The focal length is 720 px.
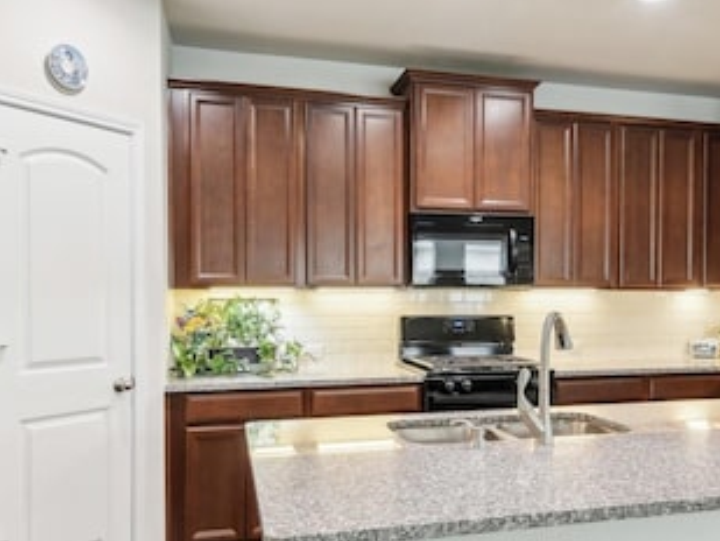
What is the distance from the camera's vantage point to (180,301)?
3.98 meters

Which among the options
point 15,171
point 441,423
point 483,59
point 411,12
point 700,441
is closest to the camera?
point 700,441

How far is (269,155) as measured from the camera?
3910 mm

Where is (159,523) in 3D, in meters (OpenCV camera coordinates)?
(-0.91, 1.16, 3.35)

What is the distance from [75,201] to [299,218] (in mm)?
1235

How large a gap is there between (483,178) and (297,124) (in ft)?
3.53

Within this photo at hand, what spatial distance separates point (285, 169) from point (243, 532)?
6.15 feet

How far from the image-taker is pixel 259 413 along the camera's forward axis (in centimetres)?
352

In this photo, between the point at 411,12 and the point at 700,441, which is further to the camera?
the point at 411,12

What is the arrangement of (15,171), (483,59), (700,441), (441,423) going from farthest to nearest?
(483,59) > (15,171) > (441,423) > (700,441)

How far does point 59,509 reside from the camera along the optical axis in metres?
2.93

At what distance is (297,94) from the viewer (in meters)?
3.94

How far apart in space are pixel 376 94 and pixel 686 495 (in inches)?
131

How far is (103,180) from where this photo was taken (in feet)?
10.3

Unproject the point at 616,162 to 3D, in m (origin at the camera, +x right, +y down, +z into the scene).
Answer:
(1.60, -0.67, 4.34)

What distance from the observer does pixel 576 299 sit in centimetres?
452

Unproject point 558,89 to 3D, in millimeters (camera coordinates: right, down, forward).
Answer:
(1289, -1162, 4553)

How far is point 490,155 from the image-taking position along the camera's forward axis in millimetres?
4052

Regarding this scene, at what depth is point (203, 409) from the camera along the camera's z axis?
3467 millimetres

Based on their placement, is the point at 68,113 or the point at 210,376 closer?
the point at 68,113

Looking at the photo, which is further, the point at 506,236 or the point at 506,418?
the point at 506,236

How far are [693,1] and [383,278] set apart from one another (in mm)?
2073

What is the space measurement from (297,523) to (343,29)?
3.00 m
